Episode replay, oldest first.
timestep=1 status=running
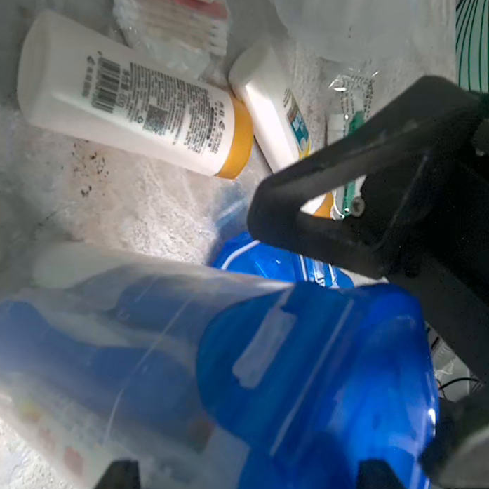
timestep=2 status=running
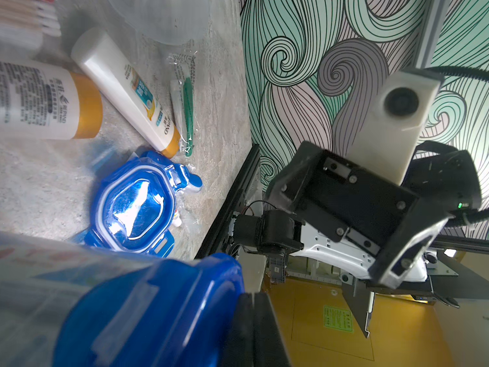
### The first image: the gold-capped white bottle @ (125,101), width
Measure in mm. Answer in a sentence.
The span of the gold-capped white bottle @ (125,101) from edge to edge is 37mm.

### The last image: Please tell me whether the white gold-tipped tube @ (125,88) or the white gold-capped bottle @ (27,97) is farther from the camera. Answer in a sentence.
Between the white gold-tipped tube @ (125,88) and the white gold-capped bottle @ (27,97), the more distant from the lens is the white gold-tipped tube.

